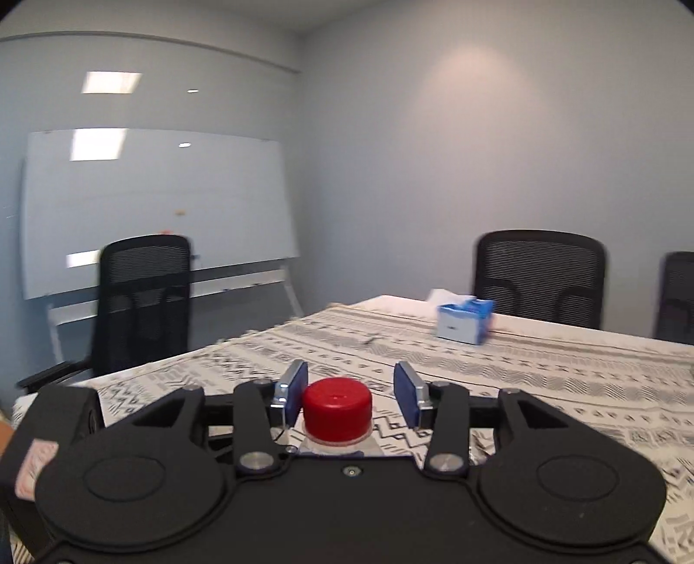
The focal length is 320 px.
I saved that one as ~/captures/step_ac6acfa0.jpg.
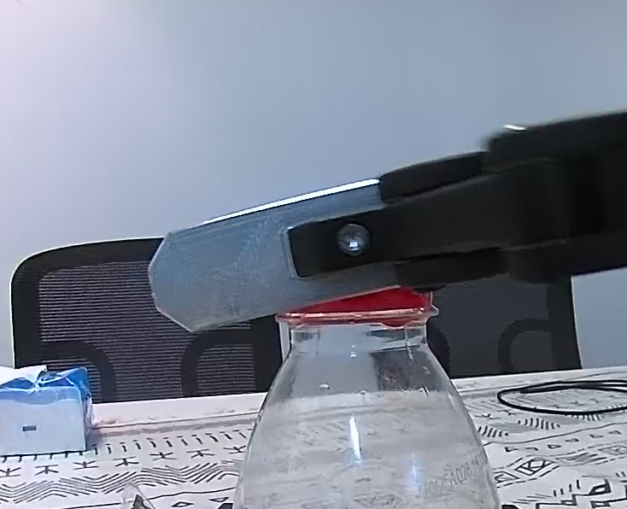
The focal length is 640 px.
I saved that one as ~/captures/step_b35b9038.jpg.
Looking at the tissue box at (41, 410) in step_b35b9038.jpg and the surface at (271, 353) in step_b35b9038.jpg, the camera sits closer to the tissue box at (41, 410) in step_b35b9038.jpg.
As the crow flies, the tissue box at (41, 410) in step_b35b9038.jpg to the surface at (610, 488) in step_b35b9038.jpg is 1.8 ft.
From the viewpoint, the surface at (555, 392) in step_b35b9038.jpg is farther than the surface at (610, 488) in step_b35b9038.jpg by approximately 1.4 ft.
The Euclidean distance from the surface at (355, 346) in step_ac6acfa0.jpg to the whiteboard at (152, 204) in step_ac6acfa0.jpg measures 5.0 ft.
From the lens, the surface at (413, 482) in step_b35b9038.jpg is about 0.3 ft away.
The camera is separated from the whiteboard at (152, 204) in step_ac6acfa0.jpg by 5.0 ft.
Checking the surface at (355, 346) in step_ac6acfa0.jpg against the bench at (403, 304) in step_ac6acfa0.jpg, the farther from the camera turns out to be the bench at (403, 304) in step_ac6acfa0.jpg.
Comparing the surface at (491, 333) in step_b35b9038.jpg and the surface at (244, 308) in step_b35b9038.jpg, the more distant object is the surface at (491, 333) in step_b35b9038.jpg.
